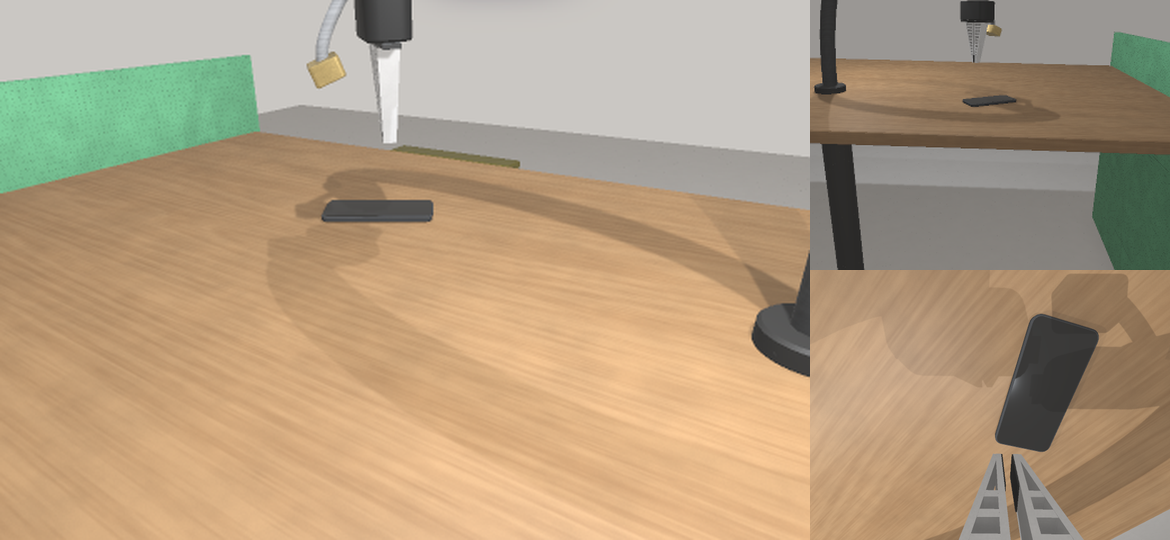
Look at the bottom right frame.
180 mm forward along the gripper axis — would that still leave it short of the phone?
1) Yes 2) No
2) No
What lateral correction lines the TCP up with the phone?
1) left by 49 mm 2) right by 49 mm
2) right by 49 mm
